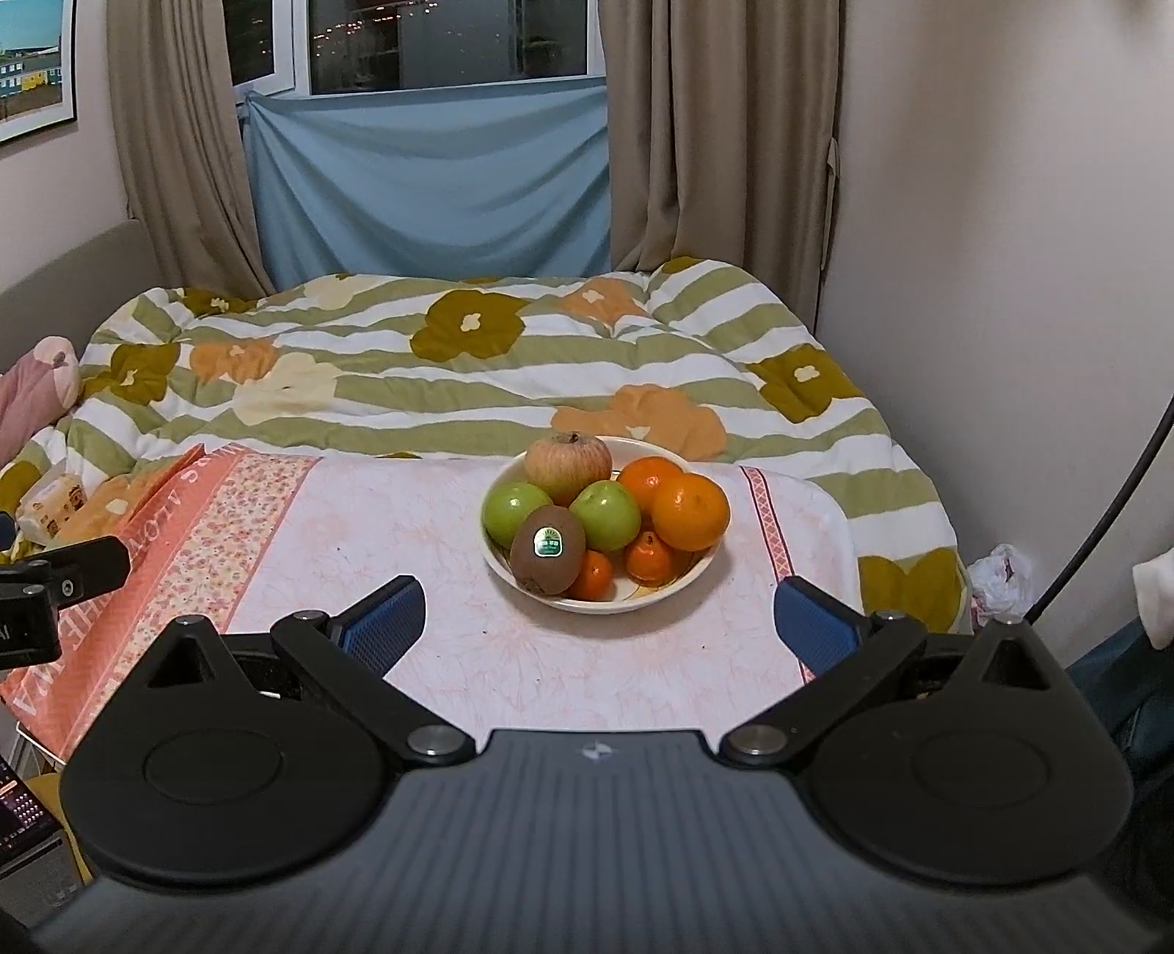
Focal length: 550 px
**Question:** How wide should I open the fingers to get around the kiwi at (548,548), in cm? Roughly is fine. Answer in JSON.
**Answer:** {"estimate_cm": 5}

